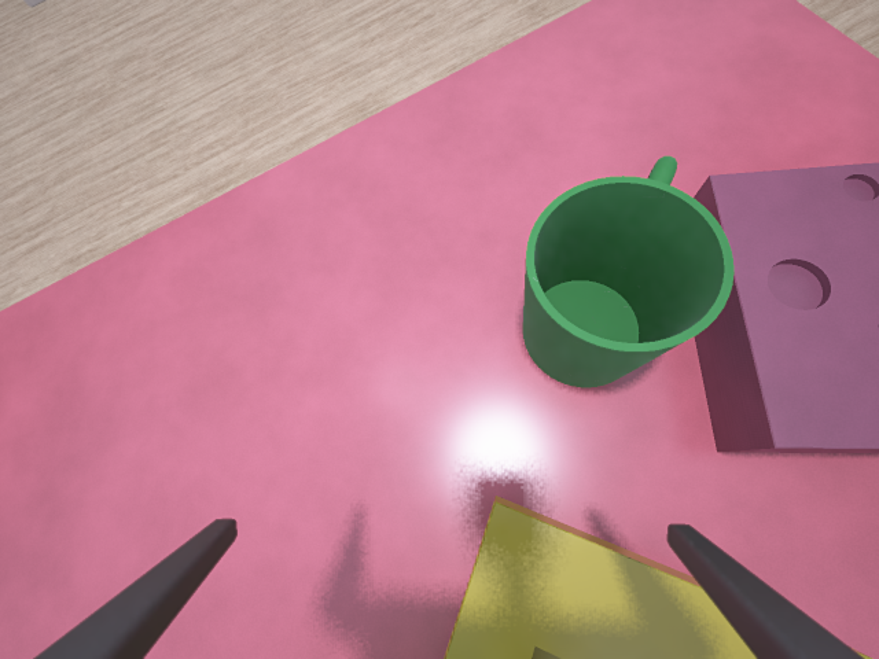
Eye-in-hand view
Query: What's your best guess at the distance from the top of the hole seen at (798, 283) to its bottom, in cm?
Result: 0.5 cm.
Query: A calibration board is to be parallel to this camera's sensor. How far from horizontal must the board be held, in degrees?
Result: 20 degrees.
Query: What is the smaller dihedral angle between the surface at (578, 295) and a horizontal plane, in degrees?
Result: 0 degrees.
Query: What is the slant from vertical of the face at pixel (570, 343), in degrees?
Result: 2 degrees.
